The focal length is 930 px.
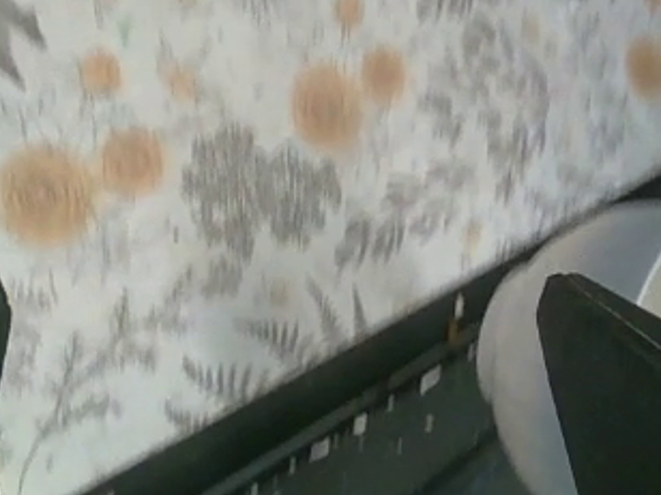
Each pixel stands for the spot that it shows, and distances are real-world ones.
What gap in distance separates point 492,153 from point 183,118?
0.189 metres

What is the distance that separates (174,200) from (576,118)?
0.272 meters

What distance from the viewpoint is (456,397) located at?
48.4 centimetres

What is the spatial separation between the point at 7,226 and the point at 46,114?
0.047 m

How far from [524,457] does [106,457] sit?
6.54 inches

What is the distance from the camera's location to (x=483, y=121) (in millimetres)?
507

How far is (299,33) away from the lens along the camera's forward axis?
17.15 inches

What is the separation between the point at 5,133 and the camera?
1.153ft

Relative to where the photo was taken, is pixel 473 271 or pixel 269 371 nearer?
pixel 269 371

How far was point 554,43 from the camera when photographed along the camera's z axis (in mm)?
544

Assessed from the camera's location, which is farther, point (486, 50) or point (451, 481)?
point (486, 50)

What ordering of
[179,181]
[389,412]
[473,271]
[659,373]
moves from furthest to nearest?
[473,271] → [389,412] → [179,181] → [659,373]

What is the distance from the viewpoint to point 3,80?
13.81 inches

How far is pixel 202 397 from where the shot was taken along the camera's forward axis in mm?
398

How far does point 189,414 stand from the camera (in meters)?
0.395

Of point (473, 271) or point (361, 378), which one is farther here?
point (473, 271)

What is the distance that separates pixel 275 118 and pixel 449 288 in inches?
5.27

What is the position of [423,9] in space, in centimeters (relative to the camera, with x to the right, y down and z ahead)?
(4.9, -12.7, 48.3)

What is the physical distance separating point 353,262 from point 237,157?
8.0 centimetres

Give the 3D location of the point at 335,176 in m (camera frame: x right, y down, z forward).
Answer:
(0.002, -0.035, 0.445)

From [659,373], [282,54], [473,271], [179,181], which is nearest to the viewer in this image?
[659,373]

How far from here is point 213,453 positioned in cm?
40.6

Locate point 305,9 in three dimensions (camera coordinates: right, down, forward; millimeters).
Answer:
(-12, -115, 438)
